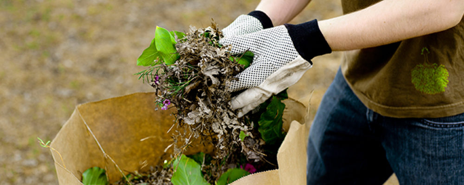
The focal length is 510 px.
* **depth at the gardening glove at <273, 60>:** 89.4 centimetres.
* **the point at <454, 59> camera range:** 90.8 centimetres.
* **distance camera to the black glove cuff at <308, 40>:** 88.5 centimetres.
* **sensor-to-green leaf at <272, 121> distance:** 94.5 centimetres.
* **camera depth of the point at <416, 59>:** 94.0 centimetres.
